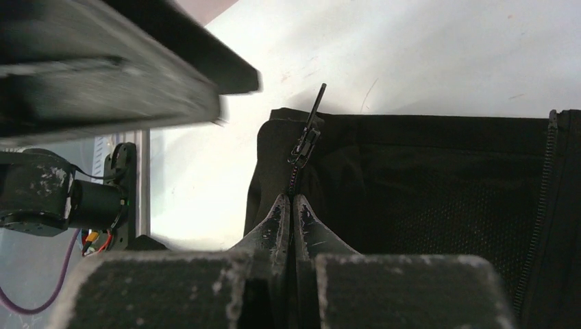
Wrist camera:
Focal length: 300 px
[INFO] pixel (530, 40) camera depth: 22cm
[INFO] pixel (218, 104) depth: 10cm
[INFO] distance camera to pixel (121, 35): 9cm
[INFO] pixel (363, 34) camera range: 30cm
